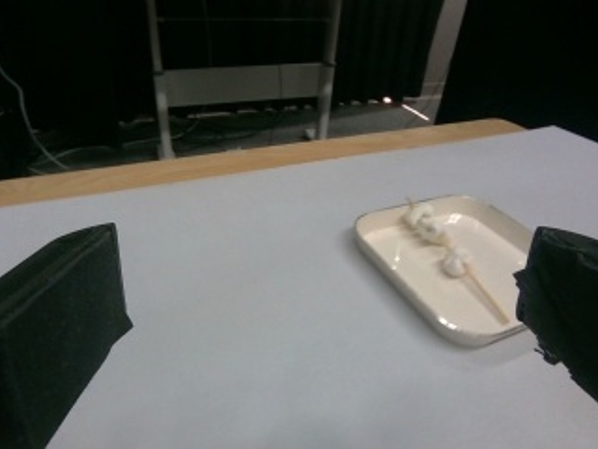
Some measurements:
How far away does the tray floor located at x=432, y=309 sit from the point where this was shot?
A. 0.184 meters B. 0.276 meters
B. 0.276 meters
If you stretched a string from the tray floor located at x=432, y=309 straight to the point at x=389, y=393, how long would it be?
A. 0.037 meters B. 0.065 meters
B. 0.065 meters
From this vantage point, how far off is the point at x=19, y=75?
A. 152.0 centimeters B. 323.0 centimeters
A. 152.0 centimeters
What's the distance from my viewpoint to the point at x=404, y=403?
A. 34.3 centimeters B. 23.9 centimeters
B. 23.9 centimeters
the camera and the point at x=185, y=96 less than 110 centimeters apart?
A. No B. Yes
A. No
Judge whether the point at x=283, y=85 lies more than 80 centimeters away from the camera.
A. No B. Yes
B. Yes
